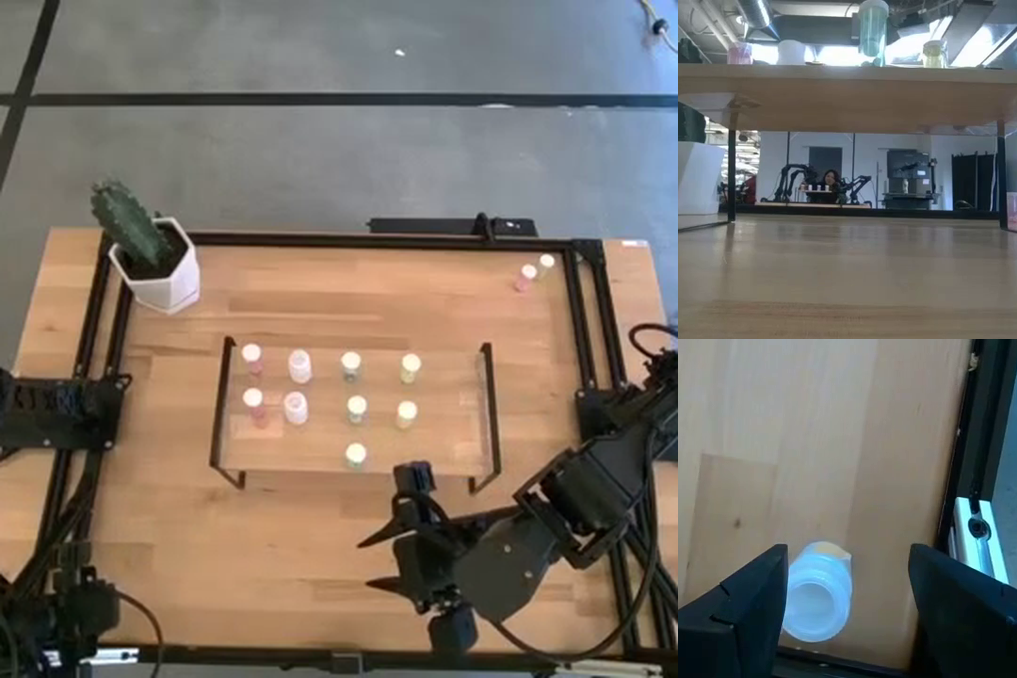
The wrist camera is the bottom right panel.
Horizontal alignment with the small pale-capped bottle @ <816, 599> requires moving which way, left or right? left
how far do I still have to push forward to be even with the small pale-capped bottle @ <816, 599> roughly 13 mm
